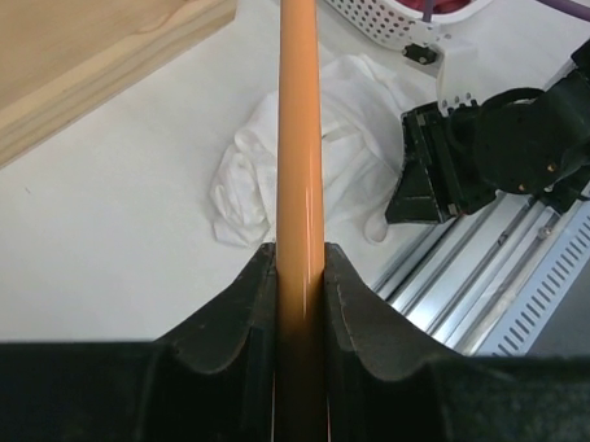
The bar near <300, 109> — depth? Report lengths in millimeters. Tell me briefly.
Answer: I'd estimate 134 mm.
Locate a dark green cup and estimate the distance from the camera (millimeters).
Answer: This photo doesn't show any dark green cup.
